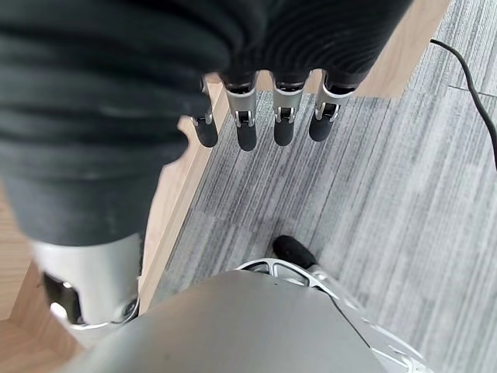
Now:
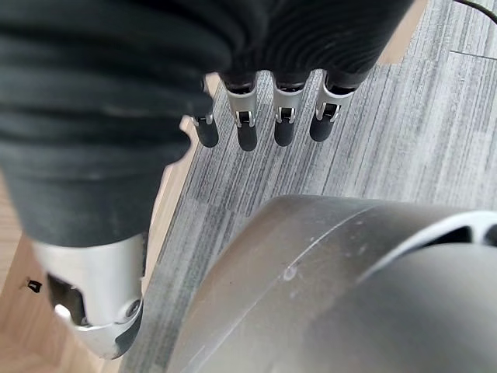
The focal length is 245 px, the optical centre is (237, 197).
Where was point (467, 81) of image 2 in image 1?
[463, 116]
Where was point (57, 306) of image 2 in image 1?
on the gripper
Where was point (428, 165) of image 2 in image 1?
[421, 194]
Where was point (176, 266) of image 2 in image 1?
[182, 273]
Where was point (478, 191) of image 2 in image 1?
[467, 220]
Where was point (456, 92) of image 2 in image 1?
[451, 126]
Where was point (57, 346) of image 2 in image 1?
[69, 343]
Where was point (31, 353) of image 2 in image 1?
[46, 348]
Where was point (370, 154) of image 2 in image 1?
[367, 179]
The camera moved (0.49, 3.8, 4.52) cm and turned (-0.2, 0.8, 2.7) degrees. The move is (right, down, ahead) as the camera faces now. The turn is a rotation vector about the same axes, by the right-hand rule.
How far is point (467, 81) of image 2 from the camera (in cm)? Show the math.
Match in image 1: (463, 116)
Lens distortion: small
With the camera's turn undone = (463, 116) rotated by (0.2, -0.8, -2.7) degrees = (453, 106)
Disparity in y = 106 - 81 = 25 px
Pixels from centre = 106 - 197 = -91 px
Depth = (focal length · move down - pixels from centre · move ahead) / disparity = (245 · 3.8 - (-91) · 4.52) / 25 = (931 - (-411.32)) / 25 = 1342.32 / 25 = 53.7 cm
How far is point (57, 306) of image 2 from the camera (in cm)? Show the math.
Match in image 1: it moves with the camera, so can't triangulate
Estimated depth ≈ 7.8 cm
